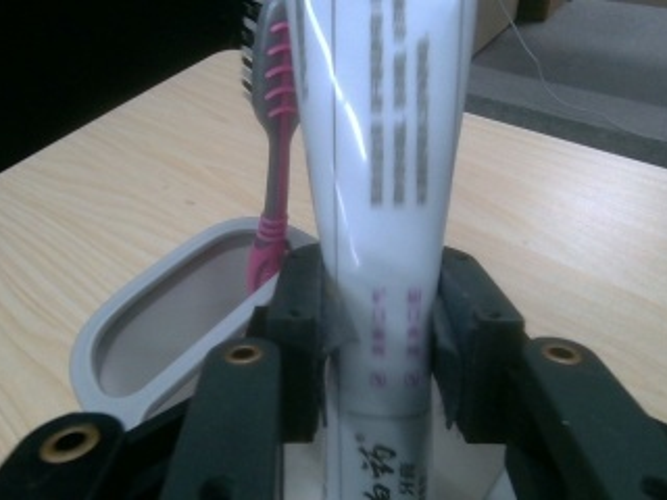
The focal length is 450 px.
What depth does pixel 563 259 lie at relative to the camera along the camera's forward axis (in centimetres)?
26.8

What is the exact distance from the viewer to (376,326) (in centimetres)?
8.8

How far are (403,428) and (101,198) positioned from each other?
336 mm

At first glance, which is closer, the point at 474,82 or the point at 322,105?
the point at 322,105

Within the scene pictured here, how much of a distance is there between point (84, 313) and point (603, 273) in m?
0.311

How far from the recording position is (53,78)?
1.701 feet

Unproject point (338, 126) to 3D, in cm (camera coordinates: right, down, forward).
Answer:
(0.1, -2.2, 8.1)

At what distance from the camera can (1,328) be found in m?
0.278

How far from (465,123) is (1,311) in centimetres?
36.1

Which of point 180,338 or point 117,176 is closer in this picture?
point 180,338

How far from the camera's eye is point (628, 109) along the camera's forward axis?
4.780 feet

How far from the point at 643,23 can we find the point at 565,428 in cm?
235.2

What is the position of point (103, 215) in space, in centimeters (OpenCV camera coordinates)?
(-17.4, -2.6, 33.9)

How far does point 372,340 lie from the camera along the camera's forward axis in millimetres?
89

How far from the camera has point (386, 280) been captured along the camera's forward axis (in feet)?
0.283

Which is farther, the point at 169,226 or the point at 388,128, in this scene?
the point at 169,226

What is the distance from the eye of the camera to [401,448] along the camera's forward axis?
0.303ft
